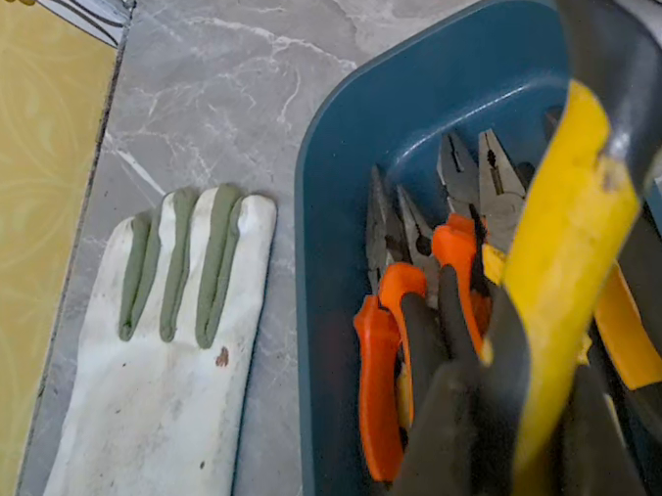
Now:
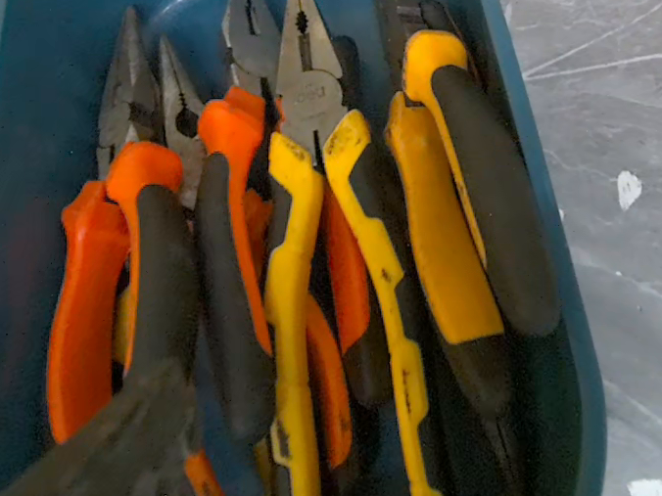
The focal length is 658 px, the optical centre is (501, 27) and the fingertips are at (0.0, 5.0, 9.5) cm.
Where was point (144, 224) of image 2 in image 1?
[407, 322]
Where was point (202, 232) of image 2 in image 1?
[446, 324]
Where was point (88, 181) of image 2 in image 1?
[366, 296]
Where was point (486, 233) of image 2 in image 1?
[638, 300]
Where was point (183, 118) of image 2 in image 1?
[420, 242]
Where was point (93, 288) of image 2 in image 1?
[380, 373]
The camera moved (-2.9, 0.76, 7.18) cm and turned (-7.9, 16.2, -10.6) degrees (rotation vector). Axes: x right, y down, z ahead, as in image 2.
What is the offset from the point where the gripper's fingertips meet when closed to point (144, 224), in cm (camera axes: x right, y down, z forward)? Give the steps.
Same point in image 1: (407, 322)
Lens distortion: small, but non-square pixels can throw off triangulation
Depth ≈ 19.3 cm
Right of the camera ≈ -10.5 cm
Down from the camera ≈ 5.4 cm
From the fingertips = (right, down, depth) − fingertips = (-10.5, 5.4, 19.3) − (0.0, 5.0, 9.5) = (-10.5, 0.4, 9.8) cm
Between the fingers? no
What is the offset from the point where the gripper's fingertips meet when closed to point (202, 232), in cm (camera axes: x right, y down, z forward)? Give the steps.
Same point in image 1: (446, 324)
Lens distortion: small, but non-square pixels can throw off triangulation
Depth ≈ 20.1 cm
Right of the camera ≈ -9.2 cm
Down from the camera ≈ 5.9 cm
From the fingertips = (right, down, depth) − fingertips = (-9.2, 5.9, 20.1) − (0.0, 5.0, 9.5) = (-9.2, 0.9, 10.6) cm
Between the fingers? no
